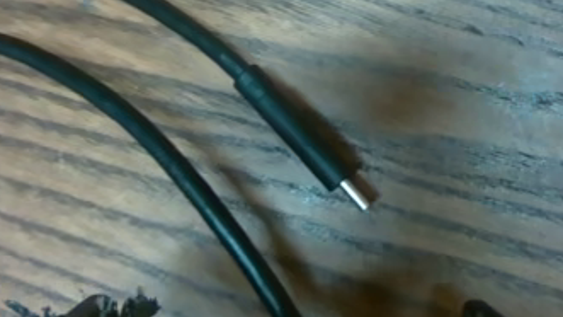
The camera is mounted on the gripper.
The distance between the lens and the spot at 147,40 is 0.124 m.
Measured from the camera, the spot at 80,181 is 0.128 m away.
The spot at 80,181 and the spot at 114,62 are 0.028 m apart.
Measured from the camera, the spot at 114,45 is 0.125 m away.
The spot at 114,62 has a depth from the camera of 0.125 m.
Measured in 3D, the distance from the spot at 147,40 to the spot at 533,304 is 0.098 m.
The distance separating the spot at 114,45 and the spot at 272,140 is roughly 0.043 m.
